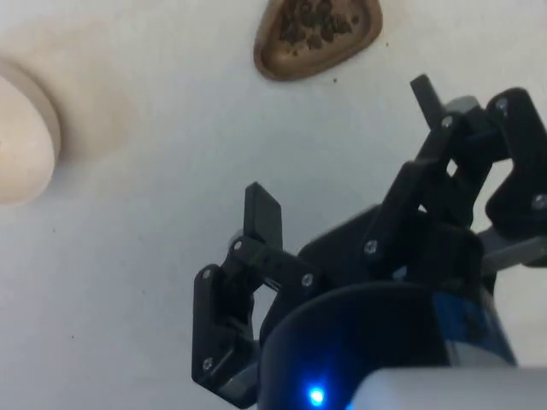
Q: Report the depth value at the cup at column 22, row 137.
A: 43.9 cm.
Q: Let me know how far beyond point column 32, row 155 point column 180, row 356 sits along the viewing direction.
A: 15.1 cm.
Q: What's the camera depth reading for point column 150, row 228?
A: 49.3 cm.
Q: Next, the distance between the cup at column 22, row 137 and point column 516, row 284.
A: 46.5 cm.
